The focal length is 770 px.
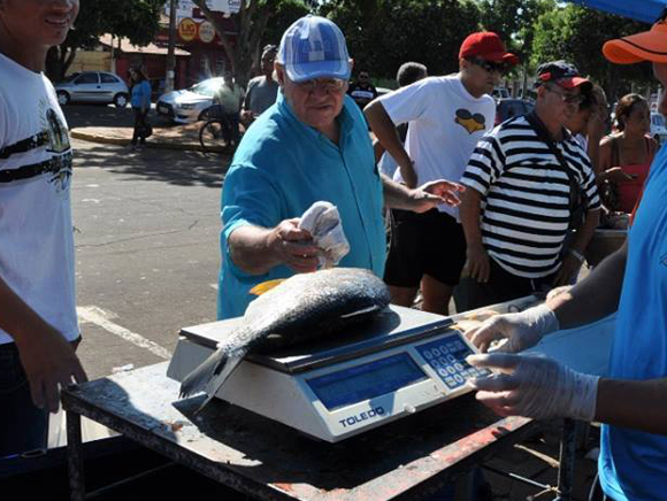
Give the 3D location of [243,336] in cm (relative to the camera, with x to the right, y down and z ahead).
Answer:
(-18, 17, 156)

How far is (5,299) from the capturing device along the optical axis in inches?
77.2

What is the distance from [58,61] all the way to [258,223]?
119 feet

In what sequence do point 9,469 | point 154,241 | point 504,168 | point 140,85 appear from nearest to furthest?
point 9,469 → point 504,168 → point 154,241 → point 140,85

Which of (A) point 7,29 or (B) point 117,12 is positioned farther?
(B) point 117,12

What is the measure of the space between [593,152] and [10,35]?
16.8 ft

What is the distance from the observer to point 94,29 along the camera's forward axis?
35573 mm

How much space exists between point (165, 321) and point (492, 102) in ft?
9.83

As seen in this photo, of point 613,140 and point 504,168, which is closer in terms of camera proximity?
point 504,168

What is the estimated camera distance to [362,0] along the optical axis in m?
18.8

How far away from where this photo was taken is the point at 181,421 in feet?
5.52

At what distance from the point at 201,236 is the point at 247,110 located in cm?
195

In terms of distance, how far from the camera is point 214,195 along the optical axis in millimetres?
11904

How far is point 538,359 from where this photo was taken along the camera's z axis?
60.4 inches

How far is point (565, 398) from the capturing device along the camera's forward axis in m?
1.51

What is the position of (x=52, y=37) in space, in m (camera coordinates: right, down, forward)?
(-0.82, -0.62, 2.26)

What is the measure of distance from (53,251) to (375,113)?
293cm

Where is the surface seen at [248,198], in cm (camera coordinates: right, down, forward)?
(-26, -16, 235)

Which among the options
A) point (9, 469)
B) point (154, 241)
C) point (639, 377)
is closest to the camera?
point (639, 377)

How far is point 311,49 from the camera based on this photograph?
7.85 feet

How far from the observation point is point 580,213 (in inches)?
165

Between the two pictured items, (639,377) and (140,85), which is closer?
(639,377)

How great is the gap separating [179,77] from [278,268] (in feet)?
171
